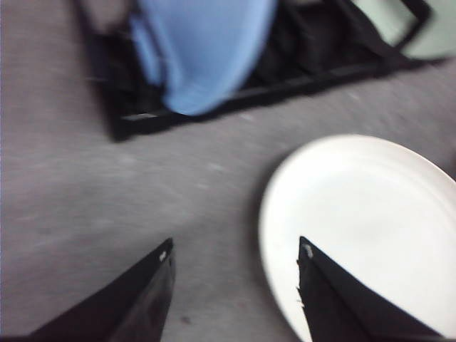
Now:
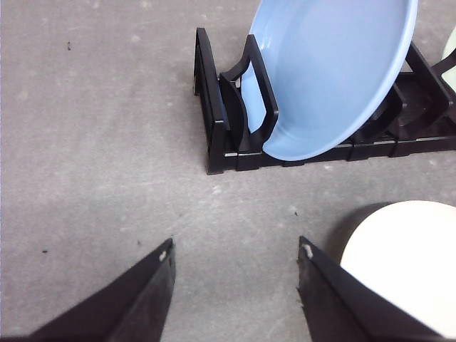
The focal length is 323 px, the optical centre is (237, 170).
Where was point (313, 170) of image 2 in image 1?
[229, 121]
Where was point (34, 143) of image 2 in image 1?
out of view
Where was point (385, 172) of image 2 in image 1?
[306, 112]
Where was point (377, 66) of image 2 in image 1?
out of view
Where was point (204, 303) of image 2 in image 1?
hidden
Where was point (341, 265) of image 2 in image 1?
[264, 215]
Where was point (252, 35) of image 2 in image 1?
out of view
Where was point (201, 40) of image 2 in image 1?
out of view
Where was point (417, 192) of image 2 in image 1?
[338, 127]
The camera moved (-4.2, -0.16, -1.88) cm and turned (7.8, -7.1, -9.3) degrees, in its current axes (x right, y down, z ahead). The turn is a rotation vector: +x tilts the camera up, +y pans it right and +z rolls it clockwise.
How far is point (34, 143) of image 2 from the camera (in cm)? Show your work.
Same point in image 1: out of view, so can't triangulate
Estimated depth ~ 31.3 cm
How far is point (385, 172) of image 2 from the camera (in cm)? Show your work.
Same point in image 1: (306, 112)
Lens distortion: small
Corrected for the turn = (306, 112) rotated by (-7.8, 7.1, 9.3) degrees = (353, 171)
Disparity in x = 353 - 385 = -32 px
Pixels from centre = 353 - 237 = 116 px
Depth = (focal length * move right - pixels from centre * move ahead) / disparity = (323 * (-4.2) - 116 * (-1.88)) / (-32) = (-1356.6 - (-218.08)) / (-32) = -1138.52 / (-32) = 35.6 cm
